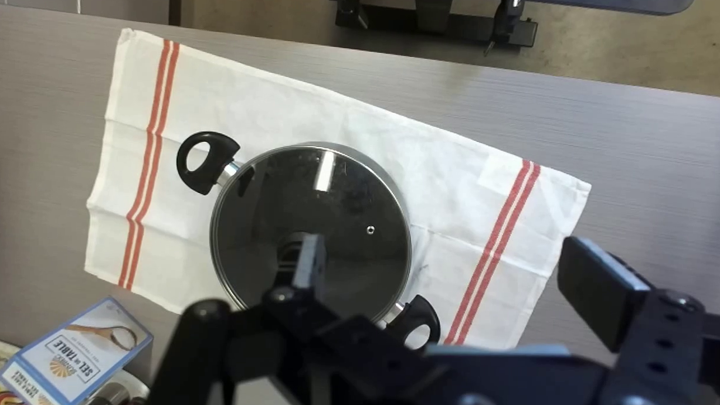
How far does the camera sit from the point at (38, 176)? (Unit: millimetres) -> around 683 millimetres
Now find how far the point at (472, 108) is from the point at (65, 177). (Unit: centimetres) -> around 62.4 centimetres
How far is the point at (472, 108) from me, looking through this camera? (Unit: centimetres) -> around 54.7 centimetres
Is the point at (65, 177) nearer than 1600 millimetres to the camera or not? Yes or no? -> yes
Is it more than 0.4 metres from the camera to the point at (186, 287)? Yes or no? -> yes
